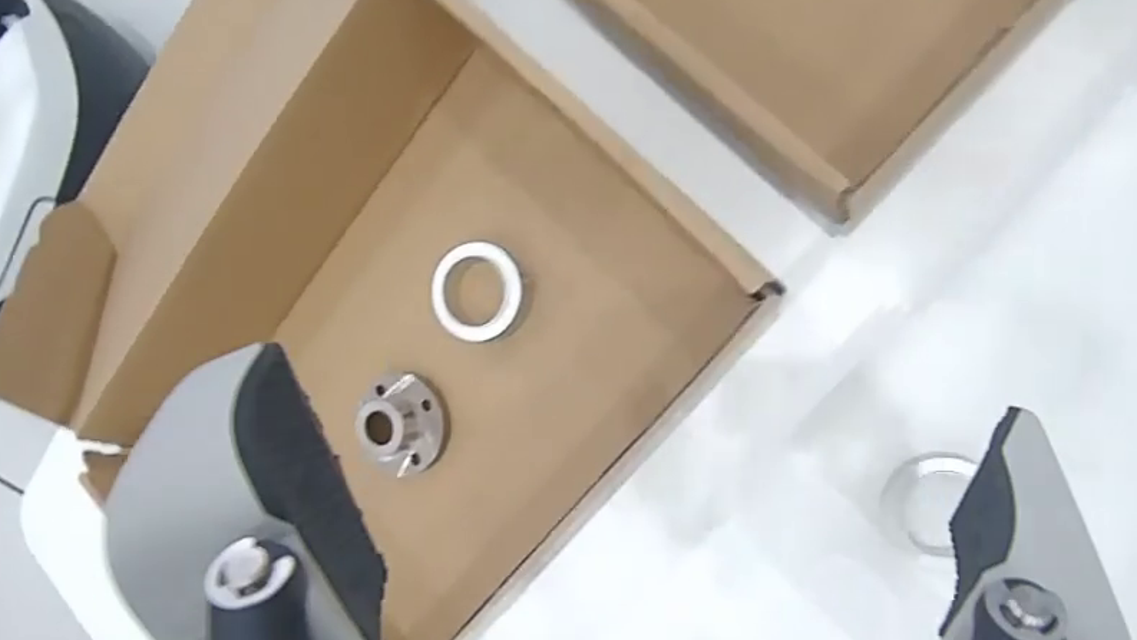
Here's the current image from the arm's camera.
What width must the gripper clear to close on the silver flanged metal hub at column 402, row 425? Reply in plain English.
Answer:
Something like 0.047 m.
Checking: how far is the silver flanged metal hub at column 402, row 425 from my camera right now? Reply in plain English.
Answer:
About 0.353 m.
